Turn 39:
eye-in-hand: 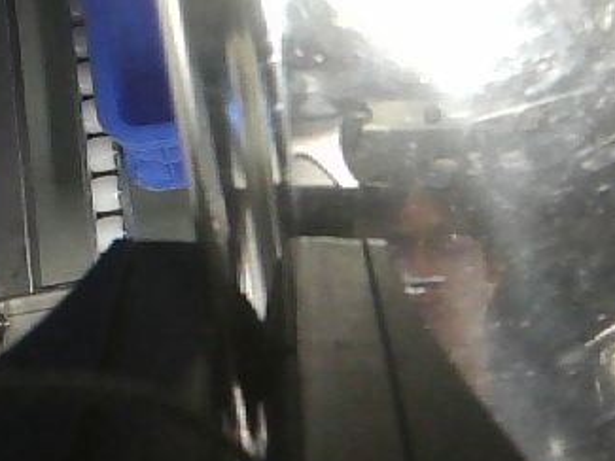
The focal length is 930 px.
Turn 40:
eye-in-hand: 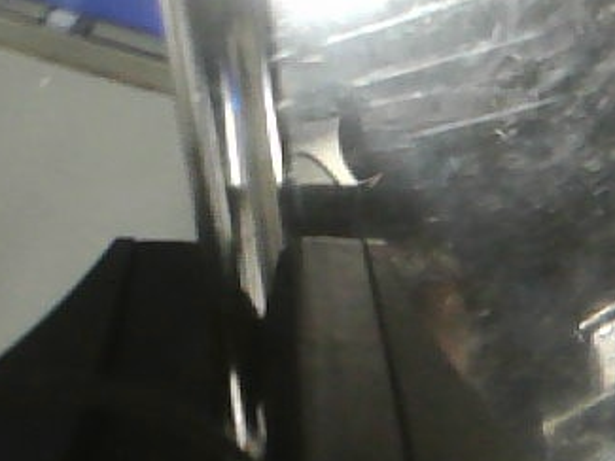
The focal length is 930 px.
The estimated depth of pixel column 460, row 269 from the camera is 15.4 cm.
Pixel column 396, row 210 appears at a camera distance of 14.4 cm.
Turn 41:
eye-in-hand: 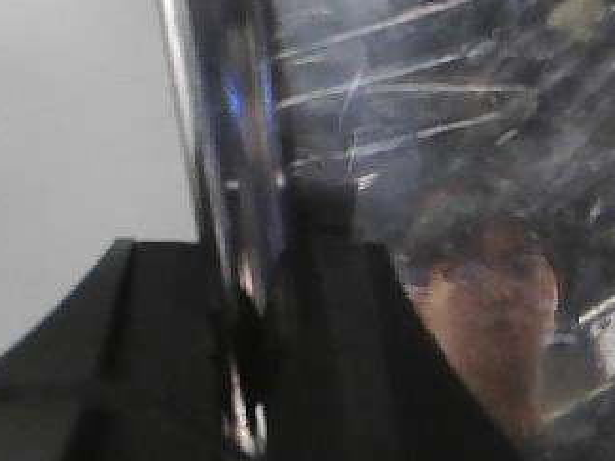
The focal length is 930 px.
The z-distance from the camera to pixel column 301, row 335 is 10.0 cm.
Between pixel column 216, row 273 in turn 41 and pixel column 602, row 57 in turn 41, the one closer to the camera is pixel column 216, row 273 in turn 41.
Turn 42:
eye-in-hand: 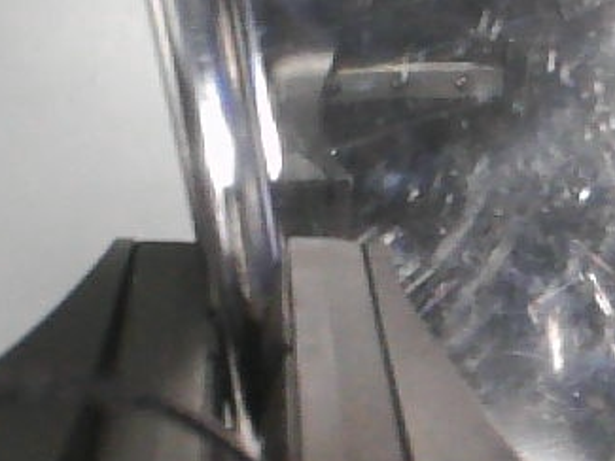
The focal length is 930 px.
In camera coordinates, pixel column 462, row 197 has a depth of 19.8 cm.
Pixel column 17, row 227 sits 97.8 cm from the camera.
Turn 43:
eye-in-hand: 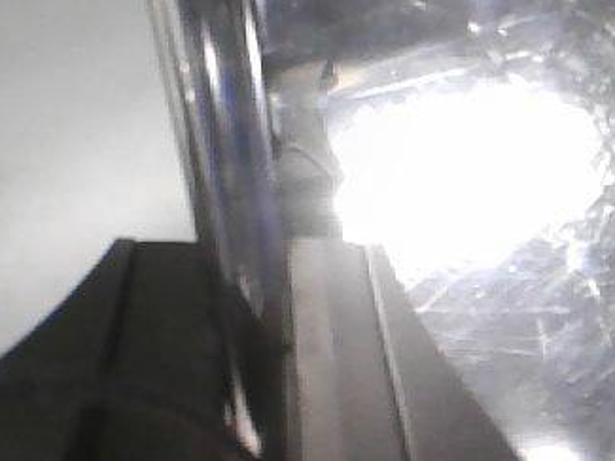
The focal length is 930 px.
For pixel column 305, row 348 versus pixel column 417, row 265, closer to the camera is pixel column 305, row 348.
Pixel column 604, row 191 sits 16.8 cm from the camera.
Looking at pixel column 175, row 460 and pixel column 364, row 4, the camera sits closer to pixel column 175, row 460.
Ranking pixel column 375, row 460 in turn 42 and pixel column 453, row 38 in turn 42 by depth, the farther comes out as pixel column 453, row 38 in turn 42.
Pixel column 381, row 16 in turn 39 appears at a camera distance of 11.2 cm.
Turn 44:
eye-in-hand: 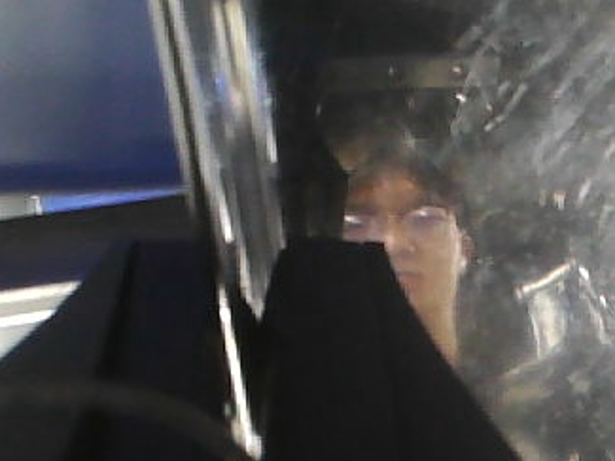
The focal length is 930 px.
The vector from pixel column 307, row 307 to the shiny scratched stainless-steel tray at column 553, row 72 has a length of 6.8 cm.
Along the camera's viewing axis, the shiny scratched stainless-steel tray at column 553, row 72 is 14.4 cm out.
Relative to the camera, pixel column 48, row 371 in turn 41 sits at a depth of 8.9 cm.
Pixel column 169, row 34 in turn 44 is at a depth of 13.2 cm.
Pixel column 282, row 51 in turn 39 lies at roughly 11.0 cm from the camera.
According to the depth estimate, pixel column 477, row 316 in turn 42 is 20.4 cm from the camera.
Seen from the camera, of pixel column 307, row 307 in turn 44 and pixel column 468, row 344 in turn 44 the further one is pixel column 468, row 344 in turn 44.
